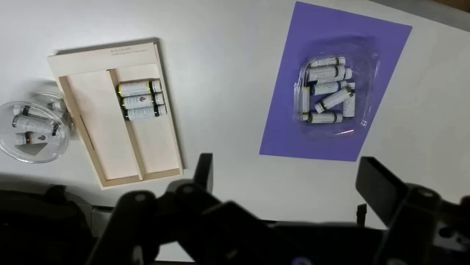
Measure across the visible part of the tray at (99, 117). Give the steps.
Real span ~ 18.7 cm
Opposite edges: (73, 121), (169, 103)
Apparent span = sqrt((169 - 73)**2 + (121 - 103)**2) = 98 px
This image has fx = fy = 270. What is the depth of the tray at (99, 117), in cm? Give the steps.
Distance = focal length * real span / apparent span = 270 * 18.7 / 98 = 51.5 cm
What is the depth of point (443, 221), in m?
0.112
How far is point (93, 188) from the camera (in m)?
0.612
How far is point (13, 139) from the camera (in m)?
0.481
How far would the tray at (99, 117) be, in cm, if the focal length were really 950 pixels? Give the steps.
Distance = focal length * real span / apparent span = 950 * 18.7 / 98 = 181.3 cm
